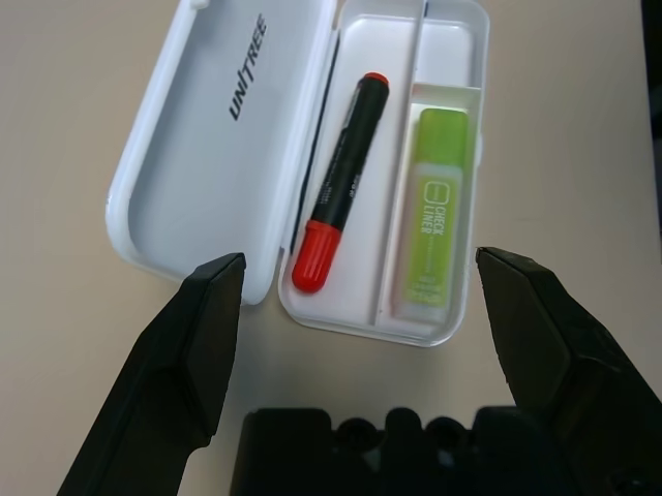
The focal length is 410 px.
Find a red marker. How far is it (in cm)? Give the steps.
Position in the image: (336, 197)
Opposite edges: (303, 292), (376, 73)
Span in pixels = sqrt((376 - 303)^2 + (292 - 73)^2) = 231 px
Real span ≈ 11.9 cm
Depth = focal length * real span / span in pixels = 410 * 11.9 / 231 = 21.1 cm
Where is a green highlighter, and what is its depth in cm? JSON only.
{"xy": [440, 212], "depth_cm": 20.0}
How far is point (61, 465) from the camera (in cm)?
17.8
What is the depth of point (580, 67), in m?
0.235
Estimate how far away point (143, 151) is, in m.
0.120
